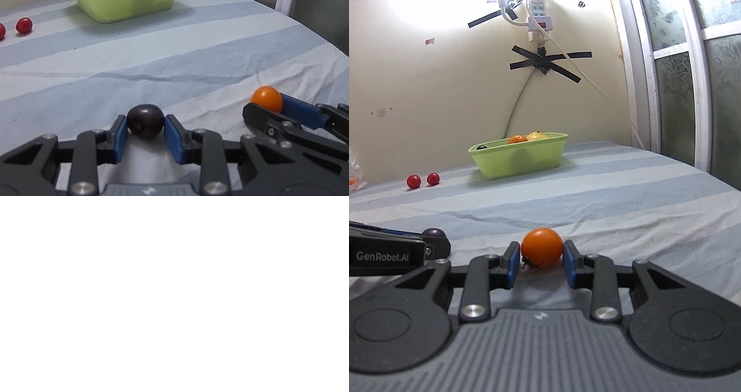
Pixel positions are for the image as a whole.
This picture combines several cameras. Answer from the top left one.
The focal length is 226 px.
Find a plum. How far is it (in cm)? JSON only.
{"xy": [145, 125], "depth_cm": 14.2}
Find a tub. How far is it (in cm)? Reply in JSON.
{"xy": [126, 4], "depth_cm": 30.2}
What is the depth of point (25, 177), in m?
0.060
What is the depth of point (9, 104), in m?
0.174
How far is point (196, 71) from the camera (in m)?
0.221
